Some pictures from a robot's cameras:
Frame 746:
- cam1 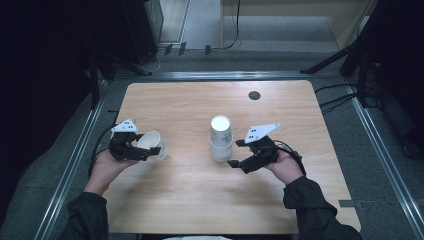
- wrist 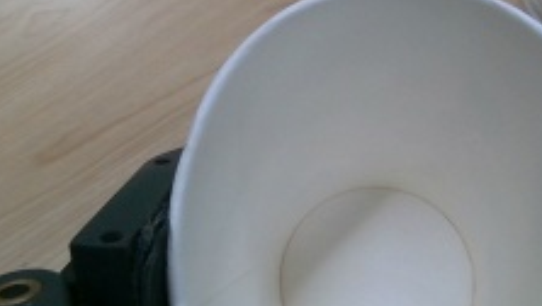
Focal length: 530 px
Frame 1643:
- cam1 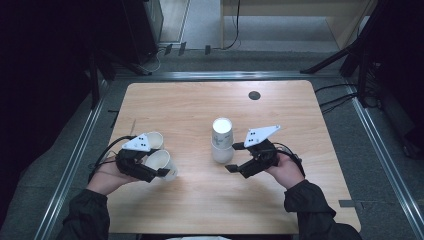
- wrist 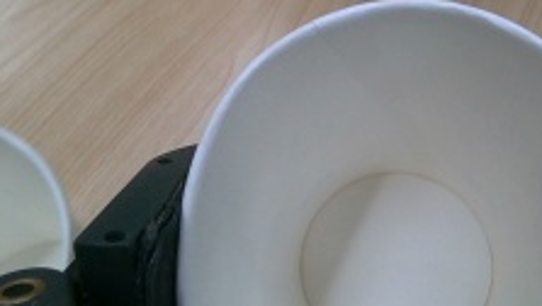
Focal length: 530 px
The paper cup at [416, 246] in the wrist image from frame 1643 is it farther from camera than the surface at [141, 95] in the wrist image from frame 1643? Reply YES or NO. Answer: NO
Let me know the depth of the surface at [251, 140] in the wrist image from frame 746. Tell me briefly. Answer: 9.1 cm.
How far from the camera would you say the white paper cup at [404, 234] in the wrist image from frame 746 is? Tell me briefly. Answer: That's 13.7 cm.
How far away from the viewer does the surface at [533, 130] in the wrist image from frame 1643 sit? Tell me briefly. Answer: Estimated at 8.4 cm.
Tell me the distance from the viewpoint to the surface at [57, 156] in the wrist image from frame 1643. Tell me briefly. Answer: I'd estimate 22.0 cm.
